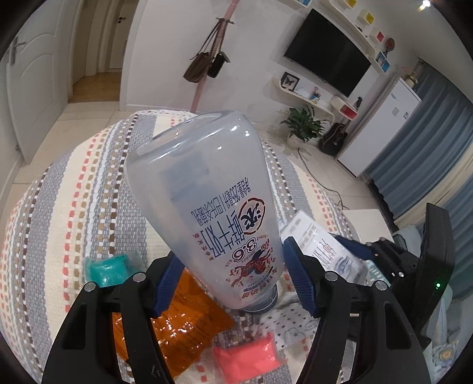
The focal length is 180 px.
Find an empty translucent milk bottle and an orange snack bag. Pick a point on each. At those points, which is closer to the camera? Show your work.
Empty translucent milk bottle: pixel (204, 201), depth ≈ 7.4 cm
Orange snack bag: pixel (189, 322), depth ≈ 12.3 cm
Depths: 7.4 < 12.3
Closer to the camera: empty translucent milk bottle
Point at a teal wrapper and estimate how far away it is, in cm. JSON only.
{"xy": [108, 270], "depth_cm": 11.0}
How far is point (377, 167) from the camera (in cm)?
215.8
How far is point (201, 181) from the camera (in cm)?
7.0
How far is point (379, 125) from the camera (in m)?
1.732
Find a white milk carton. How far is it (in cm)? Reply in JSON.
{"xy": [322, 245], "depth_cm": 18.4}
